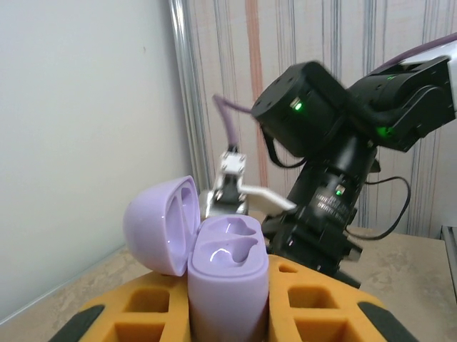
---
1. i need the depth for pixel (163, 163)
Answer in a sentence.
From where the picture was taken, pixel (163, 163) is about 97.8 cm away.
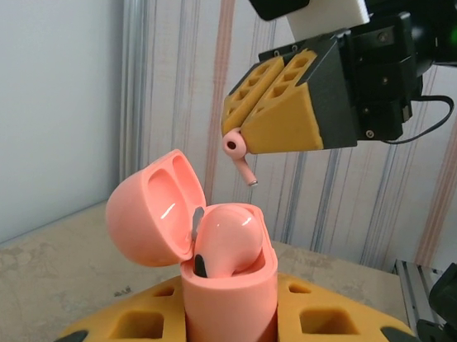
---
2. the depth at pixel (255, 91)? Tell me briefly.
From the lens, pixel (255, 91) is about 18.3 cm away.
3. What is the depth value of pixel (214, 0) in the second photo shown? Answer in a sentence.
Along the camera's viewing axis, pixel (214, 0) in the second photo shown is 76.2 cm out.
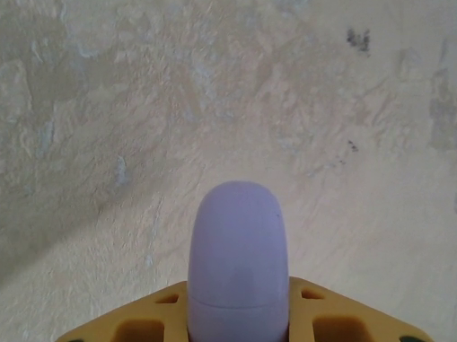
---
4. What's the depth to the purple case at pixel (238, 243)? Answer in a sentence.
Measured from the camera, the purple case at pixel (238, 243) is 6.6 cm away.
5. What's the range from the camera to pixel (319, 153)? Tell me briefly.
The range from the camera to pixel (319, 153) is 20.4 cm.
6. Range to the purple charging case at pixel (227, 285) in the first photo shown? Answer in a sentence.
The z-distance from the camera to the purple charging case at pixel (227, 285) in the first photo shown is 6.2 cm.
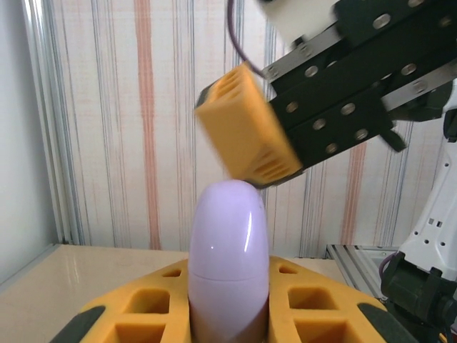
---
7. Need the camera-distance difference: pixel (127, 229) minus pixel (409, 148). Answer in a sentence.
Seen from the camera, pixel (127, 229) lies further off than pixel (409, 148) by about 11.3 cm.
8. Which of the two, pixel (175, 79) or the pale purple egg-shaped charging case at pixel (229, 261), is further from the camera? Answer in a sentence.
In terms of distance to the camera, between pixel (175, 79) and the pale purple egg-shaped charging case at pixel (229, 261) the larger belongs to pixel (175, 79).
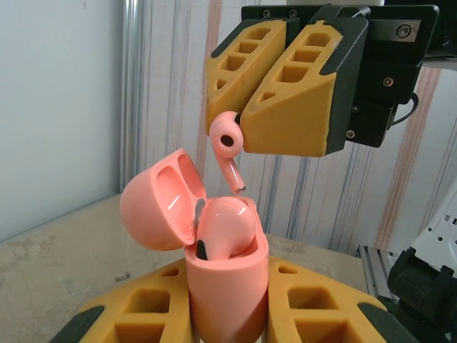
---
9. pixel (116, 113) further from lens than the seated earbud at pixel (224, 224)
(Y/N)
Y
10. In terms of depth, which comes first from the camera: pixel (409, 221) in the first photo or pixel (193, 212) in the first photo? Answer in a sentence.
Comparing pixel (409, 221) in the first photo and pixel (193, 212) in the first photo, the smaller distance from the camera belongs to pixel (193, 212) in the first photo.
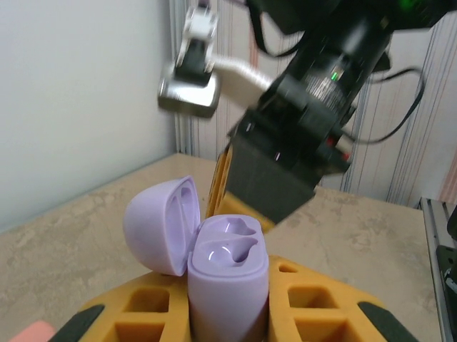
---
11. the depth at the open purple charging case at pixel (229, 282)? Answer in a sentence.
The camera is separated from the open purple charging case at pixel (229, 282) by 6.2 cm.
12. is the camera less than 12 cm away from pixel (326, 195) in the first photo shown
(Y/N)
N
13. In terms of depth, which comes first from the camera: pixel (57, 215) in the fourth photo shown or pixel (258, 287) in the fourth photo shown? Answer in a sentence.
Of the two, pixel (57, 215) in the fourth photo shown and pixel (258, 287) in the fourth photo shown, the one nearest the camera is pixel (258, 287) in the fourth photo shown.
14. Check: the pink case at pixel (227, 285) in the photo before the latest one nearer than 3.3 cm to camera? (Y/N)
N
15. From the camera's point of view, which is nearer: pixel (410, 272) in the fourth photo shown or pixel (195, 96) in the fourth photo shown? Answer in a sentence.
Of pixel (410, 272) in the fourth photo shown and pixel (195, 96) in the fourth photo shown, the lower depth value goes to pixel (410, 272) in the fourth photo shown.
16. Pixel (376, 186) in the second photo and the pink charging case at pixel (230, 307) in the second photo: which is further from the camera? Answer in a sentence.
Of pixel (376, 186) in the second photo and the pink charging case at pixel (230, 307) in the second photo, the camera is farther from pixel (376, 186) in the second photo.
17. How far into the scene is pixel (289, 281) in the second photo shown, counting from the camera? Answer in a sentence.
The estimated depth of pixel (289, 281) in the second photo shown from the camera is 8.1 cm.
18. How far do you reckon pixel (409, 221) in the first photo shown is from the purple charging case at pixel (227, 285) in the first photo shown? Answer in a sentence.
The Euclidean distance from pixel (409, 221) in the first photo shown to the purple charging case at pixel (227, 285) in the first photo shown measures 82.4 cm.
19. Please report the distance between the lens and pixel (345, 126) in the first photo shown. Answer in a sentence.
The camera is separated from pixel (345, 126) in the first photo shown by 25.9 cm.
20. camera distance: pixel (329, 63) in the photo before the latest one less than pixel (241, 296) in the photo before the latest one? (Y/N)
N
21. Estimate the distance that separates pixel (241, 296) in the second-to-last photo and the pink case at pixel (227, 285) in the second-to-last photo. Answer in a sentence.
The straight-line distance between pixel (241, 296) in the second-to-last photo and the pink case at pixel (227, 285) in the second-to-last photo is 0.5 cm.
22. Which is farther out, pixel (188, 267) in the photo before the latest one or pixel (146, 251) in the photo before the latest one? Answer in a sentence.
Of pixel (188, 267) in the photo before the latest one and pixel (146, 251) in the photo before the latest one, the more remote from the camera is pixel (146, 251) in the photo before the latest one.
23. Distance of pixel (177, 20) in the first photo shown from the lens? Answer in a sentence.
Measured from the camera, pixel (177, 20) in the first photo shown is 89.5 cm away.
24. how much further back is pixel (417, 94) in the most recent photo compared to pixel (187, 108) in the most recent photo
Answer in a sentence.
Pixel (417, 94) in the most recent photo is more remote from the camera than pixel (187, 108) in the most recent photo by 43.9 cm.
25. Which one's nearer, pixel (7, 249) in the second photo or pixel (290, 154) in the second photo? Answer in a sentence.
Of pixel (7, 249) in the second photo and pixel (290, 154) in the second photo, the camera is closer to pixel (7, 249) in the second photo.
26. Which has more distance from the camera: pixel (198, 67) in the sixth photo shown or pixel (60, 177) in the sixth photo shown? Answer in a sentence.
Of pixel (60, 177) in the sixth photo shown and pixel (198, 67) in the sixth photo shown, the camera is farther from pixel (60, 177) in the sixth photo shown.
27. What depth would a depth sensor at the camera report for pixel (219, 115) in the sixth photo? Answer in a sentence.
In camera coordinates, pixel (219, 115) in the sixth photo has a depth of 90.6 cm.
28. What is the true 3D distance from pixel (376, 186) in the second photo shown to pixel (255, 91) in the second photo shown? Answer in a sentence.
In the real scene, pixel (376, 186) in the second photo shown and pixel (255, 91) in the second photo shown are separated by 61.7 cm, point to point.
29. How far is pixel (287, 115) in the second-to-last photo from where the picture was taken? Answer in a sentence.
Pixel (287, 115) in the second-to-last photo has a depth from the camera of 10.3 cm.
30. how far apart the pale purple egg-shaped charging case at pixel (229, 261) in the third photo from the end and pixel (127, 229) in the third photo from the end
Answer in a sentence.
The pale purple egg-shaped charging case at pixel (229, 261) in the third photo from the end and pixel (127, 229) in the third photo from the end are 79.6 cm apart.
